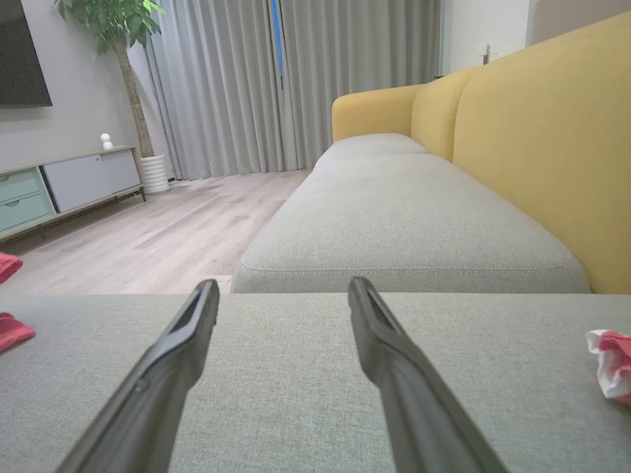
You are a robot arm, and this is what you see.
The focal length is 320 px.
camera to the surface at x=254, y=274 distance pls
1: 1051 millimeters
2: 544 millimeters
2
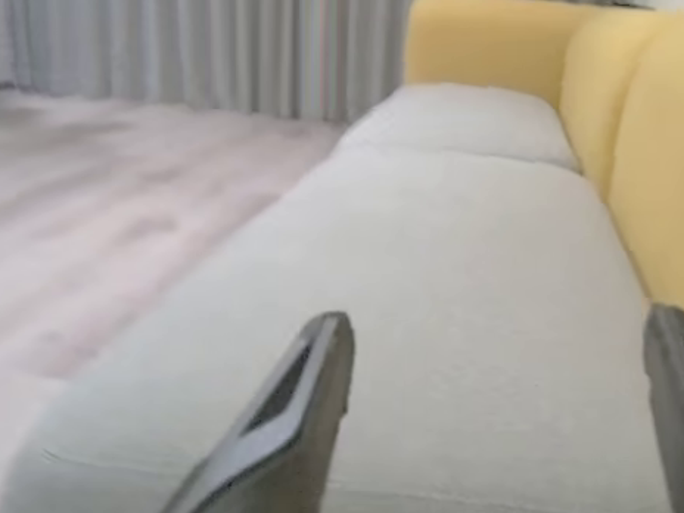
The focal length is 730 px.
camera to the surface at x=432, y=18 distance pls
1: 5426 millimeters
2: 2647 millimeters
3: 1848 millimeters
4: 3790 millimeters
2
